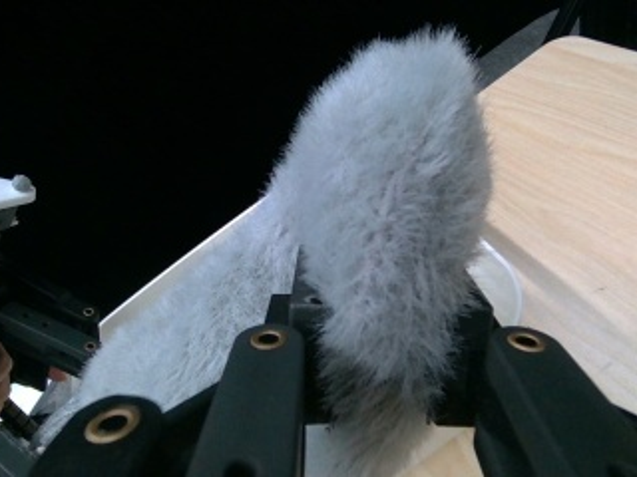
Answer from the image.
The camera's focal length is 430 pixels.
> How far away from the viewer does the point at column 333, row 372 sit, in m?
0.078 m.
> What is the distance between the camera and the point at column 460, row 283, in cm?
7.9 cm.
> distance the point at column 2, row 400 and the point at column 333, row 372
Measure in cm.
24.0 cm.
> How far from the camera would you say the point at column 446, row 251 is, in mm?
78 mm.
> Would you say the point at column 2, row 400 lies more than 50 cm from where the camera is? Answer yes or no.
No.
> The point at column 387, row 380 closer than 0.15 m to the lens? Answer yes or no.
Yes.
